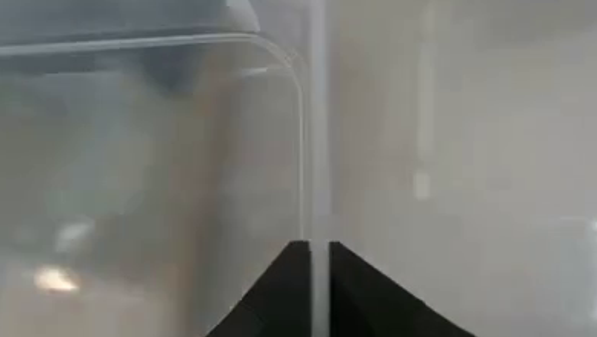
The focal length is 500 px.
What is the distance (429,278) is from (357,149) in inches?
4.05

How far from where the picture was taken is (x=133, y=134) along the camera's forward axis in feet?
0.903

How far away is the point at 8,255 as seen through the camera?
10.58 inches

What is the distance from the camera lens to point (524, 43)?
0.337 m

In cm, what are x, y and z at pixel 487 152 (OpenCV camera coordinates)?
(12.2, -1.0, 32.8)

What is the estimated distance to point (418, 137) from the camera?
1.144 ft

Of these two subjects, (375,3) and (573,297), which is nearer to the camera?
(573,297)

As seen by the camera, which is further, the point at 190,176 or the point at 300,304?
the point at 190,176

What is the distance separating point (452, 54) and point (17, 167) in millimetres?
290

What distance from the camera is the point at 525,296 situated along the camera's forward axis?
29.9 cm

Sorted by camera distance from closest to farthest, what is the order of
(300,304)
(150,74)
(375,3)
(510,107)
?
(300,304), (150,74), (510,107), (375,3)

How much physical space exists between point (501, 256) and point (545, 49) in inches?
5.41

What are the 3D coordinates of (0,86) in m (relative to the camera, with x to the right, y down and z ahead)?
(-0.167, -0.046, 0.267)

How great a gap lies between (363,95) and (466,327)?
0.174 m

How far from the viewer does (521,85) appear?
33.1cm

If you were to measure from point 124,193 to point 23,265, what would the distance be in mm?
70

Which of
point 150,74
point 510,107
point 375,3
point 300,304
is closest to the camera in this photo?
point 300,304

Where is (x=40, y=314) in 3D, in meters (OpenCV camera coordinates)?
(-0.145, 0.082, 0.268)

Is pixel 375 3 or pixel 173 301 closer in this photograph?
pixel 173 301

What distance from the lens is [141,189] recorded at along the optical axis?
0.277 m

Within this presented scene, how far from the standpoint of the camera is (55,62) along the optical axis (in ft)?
0.883

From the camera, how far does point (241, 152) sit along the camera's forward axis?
0.936 feet

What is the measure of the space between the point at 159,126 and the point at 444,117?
0.191 m
